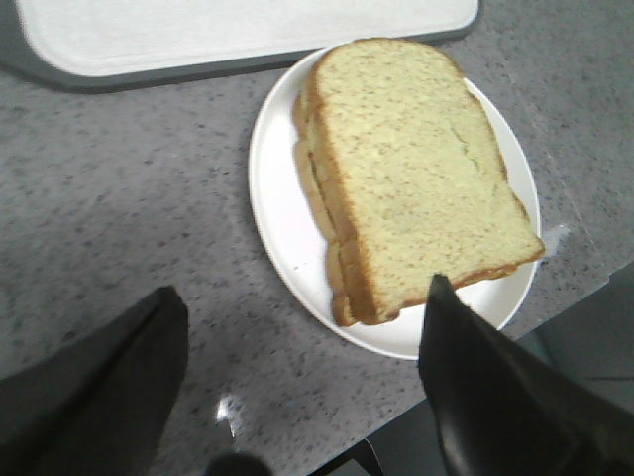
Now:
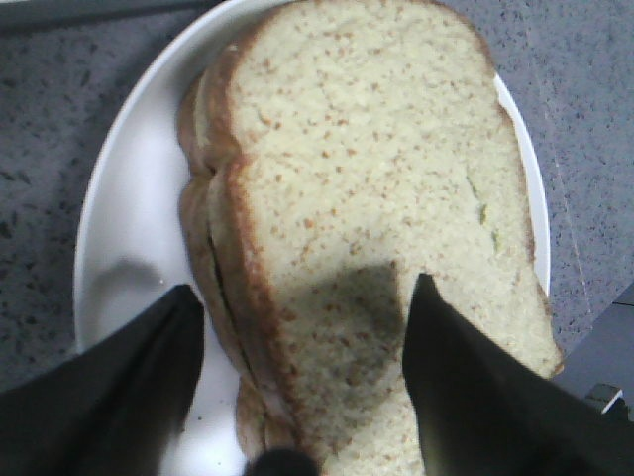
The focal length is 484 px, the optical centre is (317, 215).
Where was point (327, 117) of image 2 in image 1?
[363, 90]
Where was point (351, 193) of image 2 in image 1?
[378, 125]
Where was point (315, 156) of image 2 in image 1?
[358, 106]
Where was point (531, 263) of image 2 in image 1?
[505, 180]
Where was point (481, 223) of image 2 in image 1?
[465, 154]
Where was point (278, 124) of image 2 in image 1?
[339, 91]
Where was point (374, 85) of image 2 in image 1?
[388, 78]
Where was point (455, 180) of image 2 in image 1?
[442, 127]
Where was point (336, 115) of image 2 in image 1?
[368, 89]
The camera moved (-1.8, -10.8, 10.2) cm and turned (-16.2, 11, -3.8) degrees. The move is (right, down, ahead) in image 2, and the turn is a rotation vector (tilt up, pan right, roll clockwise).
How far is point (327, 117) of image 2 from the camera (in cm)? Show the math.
Same point in image 1: (363, 90)
Lens distortion: small
Corrected for the turn = (363, 90) rotated by (16.2, -11, 3.8) degrees = (283, -71)
Disparity in y = -71 - 117 = -188 px
Pixels from centre = -71 - 215 = -286 px
Depth = (focal length * move down - pixels from centre * move ahead) / disparity = (484 * (-10.8) - (-286) * 10.2) / (-188) = (-5227.2 - (-2917.2)) / (-188) = -2310 / (-188) = 12.3 cm
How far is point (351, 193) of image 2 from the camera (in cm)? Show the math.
Same point in image 1: (378, 125)
Lens distortion: small
Corrected for the turn = (378, 125) rotated by (16.2, -11, 3.8) degrees = (297, -26)
Disparity in y = -26 - 193 = -219 px
Pixels from centre = -26 - 215 = -241 px
Depth = (focal length * move down - pixels from centre * move ahead) / disparity = (484 * (-10.8) - (-241) * 10.2) / (-219) = (-5227.2 - (-2458.2)) / (-219) = -2769 / (-219) = 12.6 cm
